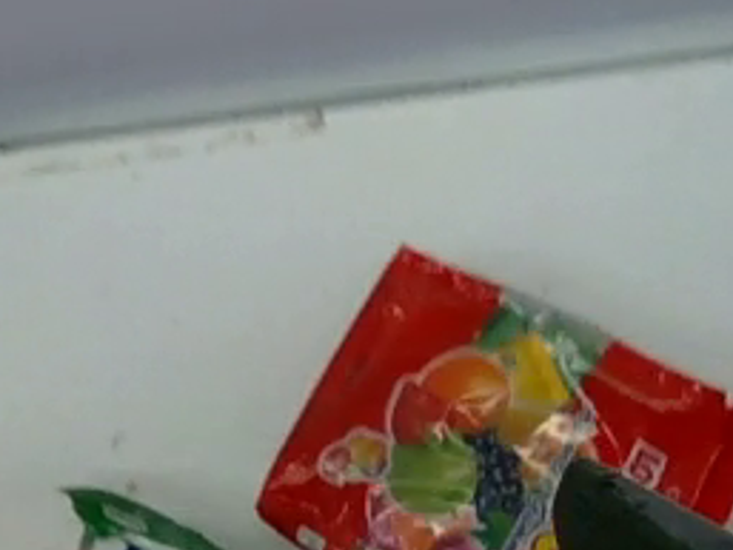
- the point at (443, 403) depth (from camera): 46.0 cm.
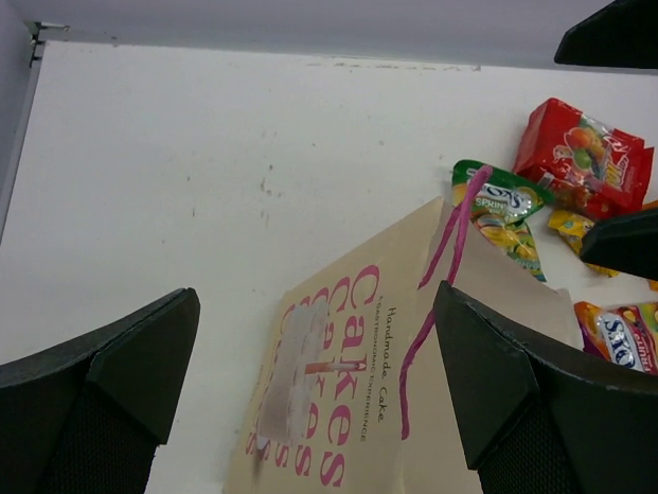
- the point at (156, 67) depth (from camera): 59.2 cm.
